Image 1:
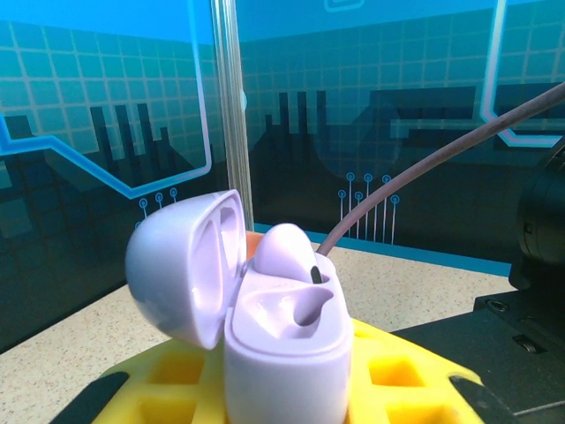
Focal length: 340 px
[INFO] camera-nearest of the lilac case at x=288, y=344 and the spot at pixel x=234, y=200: the lilac case at x=288, y=344
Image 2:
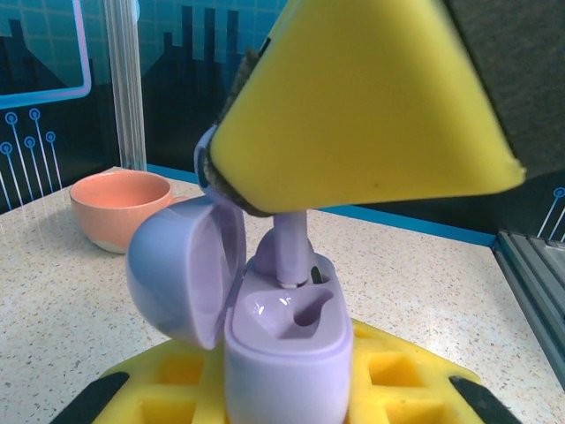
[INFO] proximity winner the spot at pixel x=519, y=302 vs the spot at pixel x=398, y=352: the spot at pixel x=398, y=352
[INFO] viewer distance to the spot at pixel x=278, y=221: 67 millimetres
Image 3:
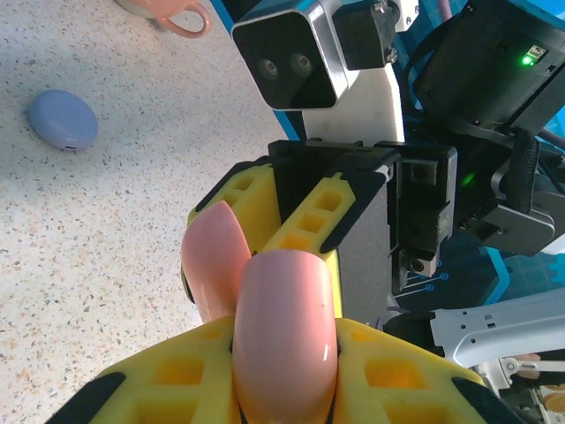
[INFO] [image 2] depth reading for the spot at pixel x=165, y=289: 52 millimetres
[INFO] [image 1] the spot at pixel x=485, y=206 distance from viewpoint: 601 millimetres
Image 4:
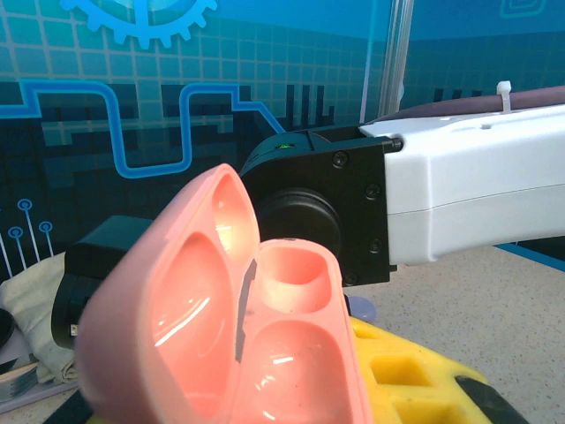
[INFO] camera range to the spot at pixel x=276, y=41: 672 millimetres
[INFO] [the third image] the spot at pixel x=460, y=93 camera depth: 177 millimetres
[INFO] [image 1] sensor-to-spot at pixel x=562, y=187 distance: 114 millimetres
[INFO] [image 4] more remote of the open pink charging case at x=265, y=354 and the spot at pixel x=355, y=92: the spot at pixel x=355, y=92
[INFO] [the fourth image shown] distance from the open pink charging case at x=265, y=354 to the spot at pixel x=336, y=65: 815 millimetres
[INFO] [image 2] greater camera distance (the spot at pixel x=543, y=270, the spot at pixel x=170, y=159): the spot at pixel x=170, y=159
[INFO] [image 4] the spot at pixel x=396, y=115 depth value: 171 millimetres
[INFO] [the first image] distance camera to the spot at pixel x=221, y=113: 774 millimetres
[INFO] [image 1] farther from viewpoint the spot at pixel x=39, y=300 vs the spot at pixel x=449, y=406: the spot at pixel x=39, y=300
